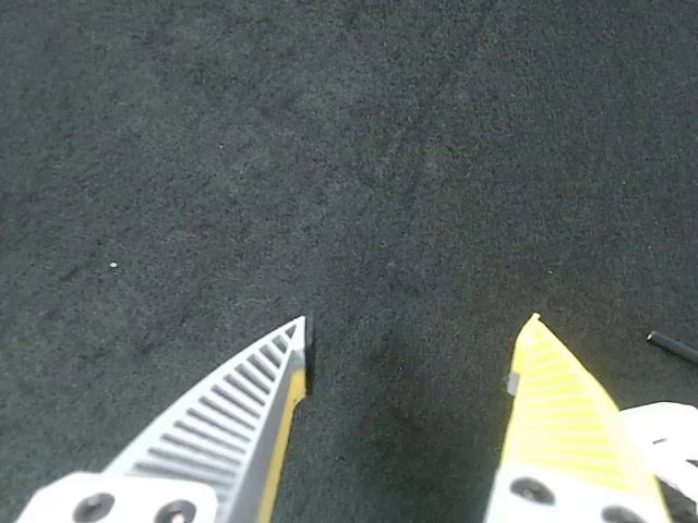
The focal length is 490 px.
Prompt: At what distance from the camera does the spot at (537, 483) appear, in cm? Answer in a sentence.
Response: The estimated depth of the spot at (537, 483) from the camera is 7.2 centimeters.

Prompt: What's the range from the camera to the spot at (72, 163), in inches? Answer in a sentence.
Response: The range from the camera to the spot at (72, 163) is 7.6 inches.

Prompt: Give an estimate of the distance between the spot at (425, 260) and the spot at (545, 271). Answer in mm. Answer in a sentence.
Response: A straight line from the spot at (425, 260) to the spot at (545, 271) would be 51 millimeters long.

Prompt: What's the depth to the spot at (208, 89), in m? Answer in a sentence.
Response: From the viewpoint of this photo, the spot at (208, 89) is 0.208 meters away.

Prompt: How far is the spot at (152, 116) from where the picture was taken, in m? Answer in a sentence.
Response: The distance from the camera to the spot at (152, 116) is 0.202 meters.

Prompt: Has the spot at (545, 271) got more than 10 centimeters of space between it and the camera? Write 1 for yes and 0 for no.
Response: 1

